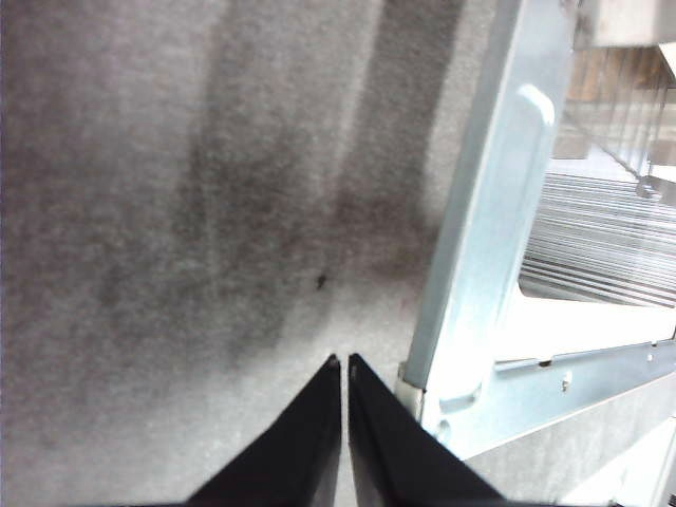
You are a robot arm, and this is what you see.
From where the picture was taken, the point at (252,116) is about 0.109 m away.
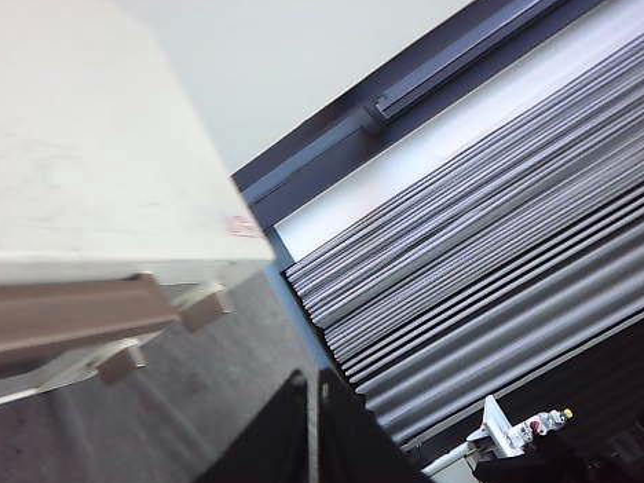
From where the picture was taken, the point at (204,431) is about 0.628 m away.
